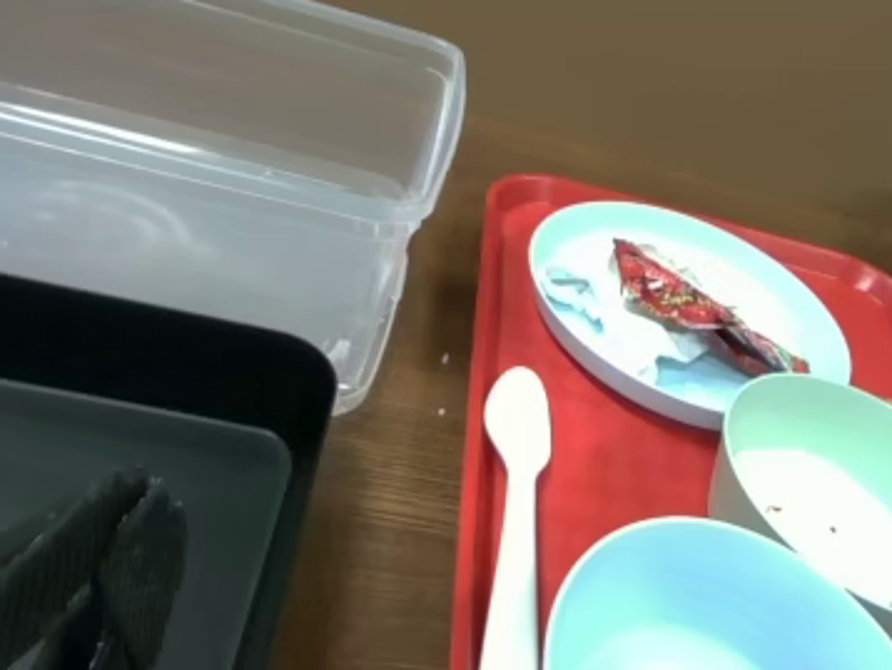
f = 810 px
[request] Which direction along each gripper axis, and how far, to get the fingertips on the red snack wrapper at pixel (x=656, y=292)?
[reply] Using the gripper's own axes, the move from the fingertips to the red snack wrapper at pixel (x=656, y=292) is 0.044 meters to the right, 0.133 meters down and 0.271 meters forward.
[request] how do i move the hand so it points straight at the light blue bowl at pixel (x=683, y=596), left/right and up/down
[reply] Move 0.040 meters to the right and 0.159 meters down to align with the light blue bowl at pixel (x=683, y=596).
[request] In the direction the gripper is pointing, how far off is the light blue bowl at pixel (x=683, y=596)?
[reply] 0.117 meters from the fingertips.
